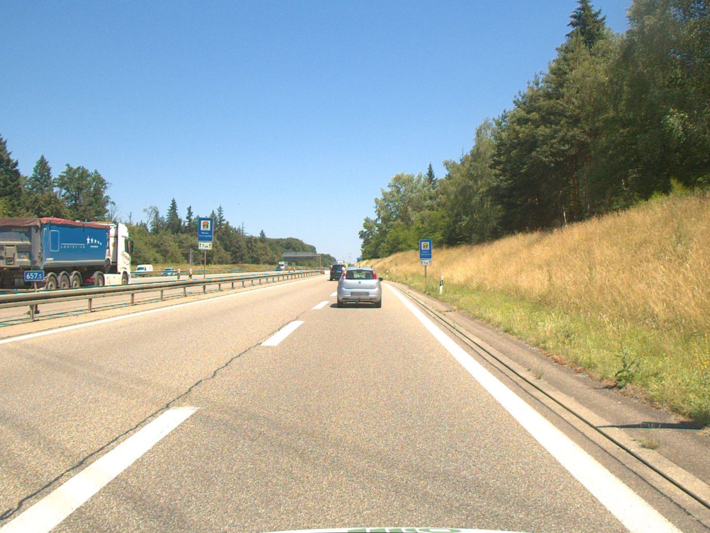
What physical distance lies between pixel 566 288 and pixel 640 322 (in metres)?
6.66

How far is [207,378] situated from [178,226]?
3073cm

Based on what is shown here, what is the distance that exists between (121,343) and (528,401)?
29.8 feet

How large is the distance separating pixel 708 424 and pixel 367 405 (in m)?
3.43

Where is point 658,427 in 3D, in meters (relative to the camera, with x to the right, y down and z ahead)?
(2.86, 1.45, 6.71)

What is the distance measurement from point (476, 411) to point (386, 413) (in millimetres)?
966

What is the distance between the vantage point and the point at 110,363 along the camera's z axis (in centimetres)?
1142

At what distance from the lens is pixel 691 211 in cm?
2083

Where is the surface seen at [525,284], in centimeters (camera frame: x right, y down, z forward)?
(586, 59, 2450)

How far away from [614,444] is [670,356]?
164 inches

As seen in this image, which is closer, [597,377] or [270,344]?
[597,377]

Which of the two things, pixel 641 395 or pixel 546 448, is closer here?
pixel 546 448

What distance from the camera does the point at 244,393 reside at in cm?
880

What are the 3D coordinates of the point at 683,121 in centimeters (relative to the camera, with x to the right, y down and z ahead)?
(1555, -652, 3368)

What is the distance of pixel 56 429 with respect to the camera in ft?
22.7

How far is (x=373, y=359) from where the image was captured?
1182cm

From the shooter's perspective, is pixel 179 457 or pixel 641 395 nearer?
pixel 179 457

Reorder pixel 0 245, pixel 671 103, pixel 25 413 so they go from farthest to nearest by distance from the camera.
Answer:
1. pixel 671 103
2. pixel 0 245
3. pixel 25 413

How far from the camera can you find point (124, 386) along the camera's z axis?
30.5ft

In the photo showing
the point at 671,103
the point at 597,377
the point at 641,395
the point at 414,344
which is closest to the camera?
the point at 641,395

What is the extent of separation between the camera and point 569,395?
8.54 meters

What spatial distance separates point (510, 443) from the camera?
6.25 metres

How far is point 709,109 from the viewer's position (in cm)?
3464
